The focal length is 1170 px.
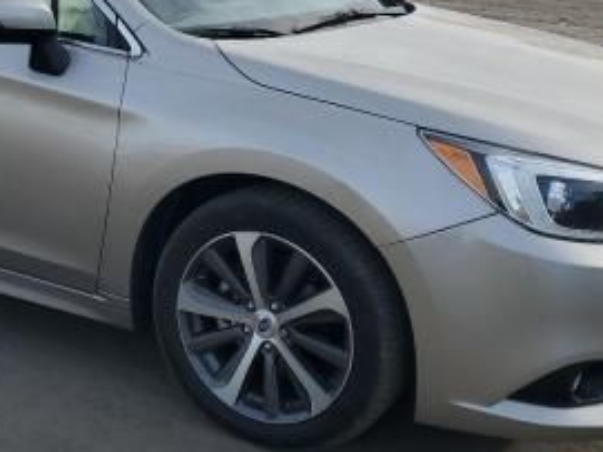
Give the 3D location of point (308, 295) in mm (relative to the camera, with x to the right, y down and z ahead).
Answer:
(16, 194, 3337)

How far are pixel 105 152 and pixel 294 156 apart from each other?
62 cm

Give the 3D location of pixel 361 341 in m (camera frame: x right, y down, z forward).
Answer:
(0.16, 0.31, 3.24)

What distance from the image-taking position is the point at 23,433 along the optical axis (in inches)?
137

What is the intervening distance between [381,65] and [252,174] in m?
0.54

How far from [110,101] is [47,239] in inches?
20.1

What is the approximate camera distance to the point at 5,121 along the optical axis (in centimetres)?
360

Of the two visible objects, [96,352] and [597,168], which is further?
[96,352]

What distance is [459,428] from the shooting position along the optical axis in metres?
3.26

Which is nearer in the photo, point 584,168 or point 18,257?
point 584,168

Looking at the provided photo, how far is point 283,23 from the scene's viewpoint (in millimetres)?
3863

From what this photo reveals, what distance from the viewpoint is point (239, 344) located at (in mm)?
3498

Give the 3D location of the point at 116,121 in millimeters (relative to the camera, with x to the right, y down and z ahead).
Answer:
(-547, -311, 3445)

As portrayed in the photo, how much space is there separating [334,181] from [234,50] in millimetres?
573

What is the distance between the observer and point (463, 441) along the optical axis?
3649mm

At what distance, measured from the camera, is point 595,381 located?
3.22 metres

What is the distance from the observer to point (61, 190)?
3564 mm

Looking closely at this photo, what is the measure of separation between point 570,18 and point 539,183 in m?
12.5

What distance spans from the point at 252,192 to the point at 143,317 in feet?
2.04

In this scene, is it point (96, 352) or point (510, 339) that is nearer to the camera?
point (510, 339)

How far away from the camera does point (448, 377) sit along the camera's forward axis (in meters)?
3.17
